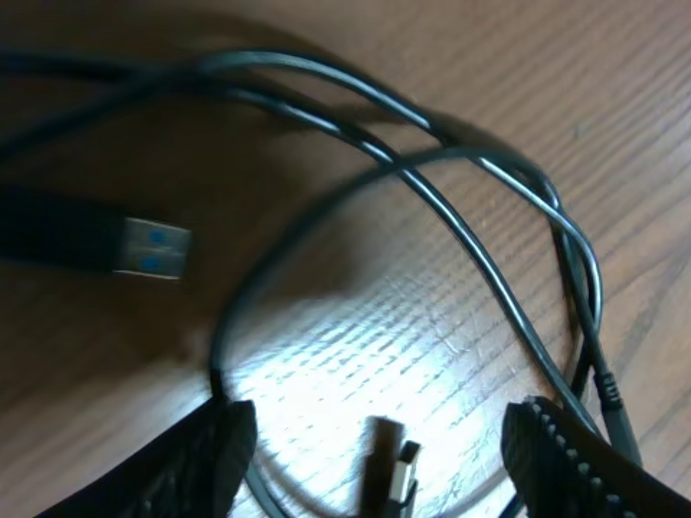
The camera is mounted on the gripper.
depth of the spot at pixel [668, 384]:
0.174 metres
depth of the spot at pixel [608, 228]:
0.150 metres
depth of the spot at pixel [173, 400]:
0.117 metres
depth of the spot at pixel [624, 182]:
0.149 metres
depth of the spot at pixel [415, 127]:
0.123 metres
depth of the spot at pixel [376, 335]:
0.131 metres
